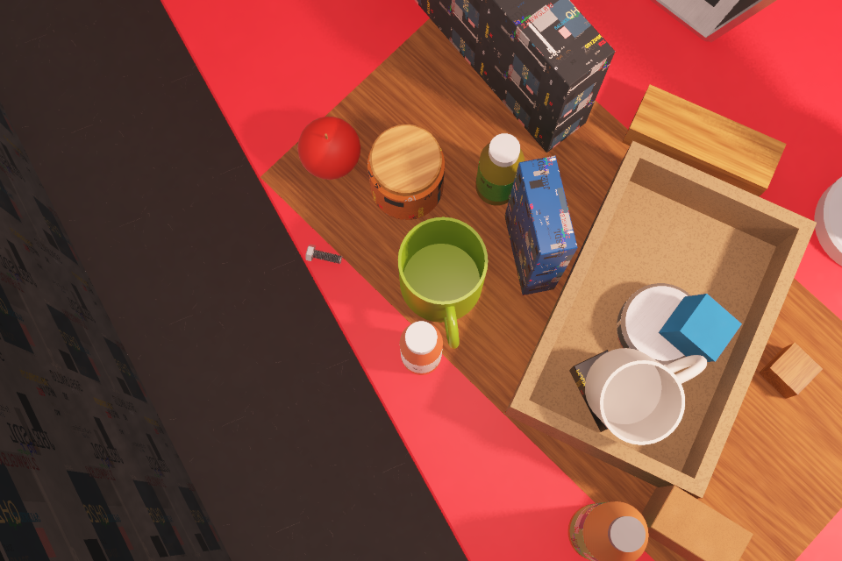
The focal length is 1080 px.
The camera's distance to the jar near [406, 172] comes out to 1.071 m.
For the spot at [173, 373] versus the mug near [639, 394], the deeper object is the spot at [173, 373].
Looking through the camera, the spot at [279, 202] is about 1.164 m away.
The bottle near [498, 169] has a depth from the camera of 1.067 m.
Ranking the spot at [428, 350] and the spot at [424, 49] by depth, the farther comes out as the spot at [424, 49].
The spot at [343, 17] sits 1.211 m from the camera.
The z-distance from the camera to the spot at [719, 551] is 1.003 m.
